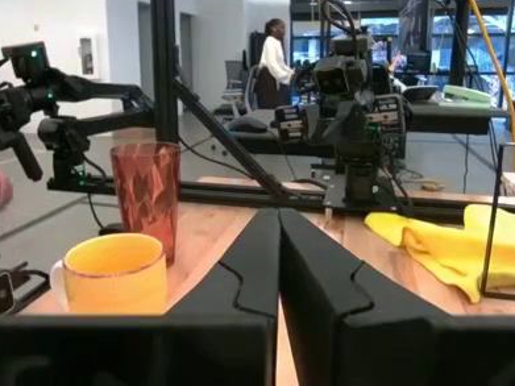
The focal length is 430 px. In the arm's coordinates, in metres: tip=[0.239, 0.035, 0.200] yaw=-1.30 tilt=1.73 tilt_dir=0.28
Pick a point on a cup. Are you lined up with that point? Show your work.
Cup: at (146, 161)
Going straight down, the gripper lands: below the image
Error right in the image ≈ -0.128 m
Error up in the image ≈ 0.405 m
Image right, in the arm's axes = (cos(yaw), sin(yaw)) = (cos(-1.30), sin(-1.30)) = (0.267, -0.964)
Image up, in the arm's axes = (-sin(yaw), cos(yaw)) = (0.964, 0.267)
Move = error right * image right + error up * image up = -0.128 * (0.267, -0.964) + 0.405 * (0.964, 0.267) = (0.356, 0.232) m
New position = tip + move = (0.239, 0.035) + (0.356, 0.232) = (0.595, 0.267) m
Distance to move = sqrt(0.356^2 + 0.232^2) = 0.425 m
Lined up (within 0.02 m)? 0.425 >= 0.02, so no
